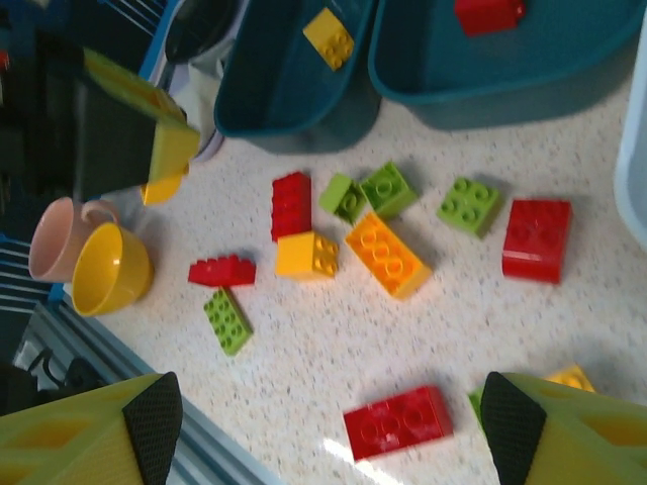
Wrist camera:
From the camera's view, which side of the gripper is the light green lego at (x=233, y=328) not on, right or left?

Right.

Were the light green lego at (x=233, y=328) dragged directly away from the gripper, would it drift left or right in this view?

Left.

